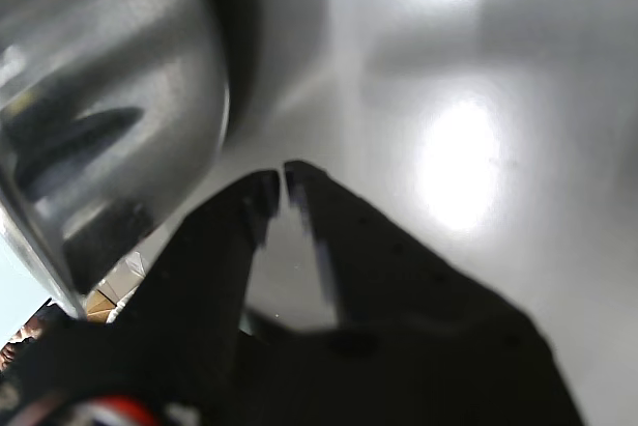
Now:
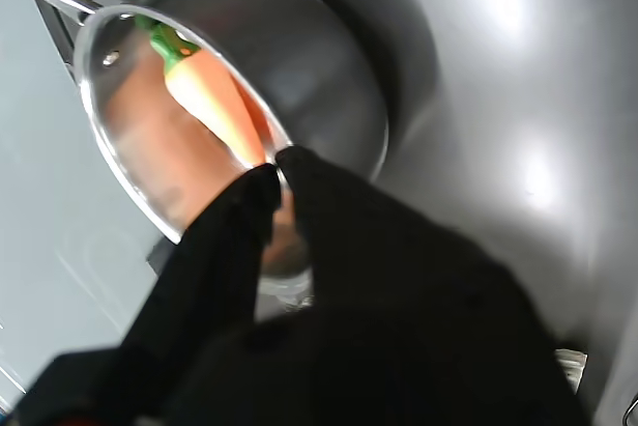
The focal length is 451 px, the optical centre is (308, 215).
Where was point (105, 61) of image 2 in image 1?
out of view
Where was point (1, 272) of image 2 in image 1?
out of view
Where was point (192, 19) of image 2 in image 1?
out of view
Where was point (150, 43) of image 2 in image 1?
out of view
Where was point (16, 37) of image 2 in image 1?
out of view
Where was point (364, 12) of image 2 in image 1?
out of view
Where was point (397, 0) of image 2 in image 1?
out of view
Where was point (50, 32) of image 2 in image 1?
out of view
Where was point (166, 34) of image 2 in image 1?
out of view
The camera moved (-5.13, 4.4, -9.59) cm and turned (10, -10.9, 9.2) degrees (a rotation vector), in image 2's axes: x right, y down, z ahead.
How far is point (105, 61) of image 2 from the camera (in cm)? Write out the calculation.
Match in image 1: out of view, so can't triangulate
Depth by eye: about 27.1 cm
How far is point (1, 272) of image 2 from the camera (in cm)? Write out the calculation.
Match in image 1: out of view, so can't triangulate
Depth by eye: about 42.9 cm
